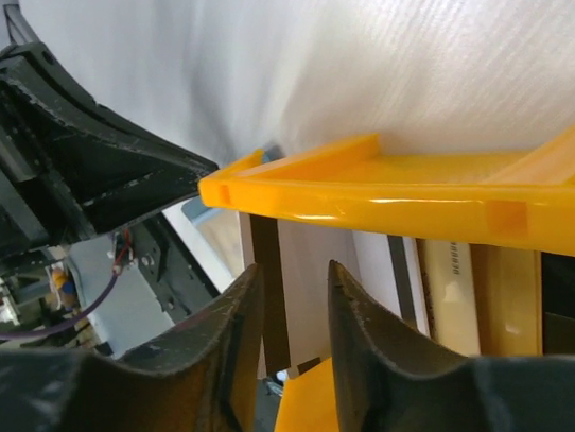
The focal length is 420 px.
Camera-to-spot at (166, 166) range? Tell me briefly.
Close to 23.6 centimetres.
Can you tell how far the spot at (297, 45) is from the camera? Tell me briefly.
19.3 centimetres.
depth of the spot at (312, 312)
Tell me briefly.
18.5 centimetres or so.
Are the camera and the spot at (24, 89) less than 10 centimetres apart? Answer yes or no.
No
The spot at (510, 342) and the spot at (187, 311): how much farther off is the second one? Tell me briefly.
About 27.4 centimetres further away.
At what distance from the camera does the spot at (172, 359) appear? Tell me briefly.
Roughly 7.0 centimetres.
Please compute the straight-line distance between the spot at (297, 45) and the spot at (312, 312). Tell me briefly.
Just about 12.3 centimetres.
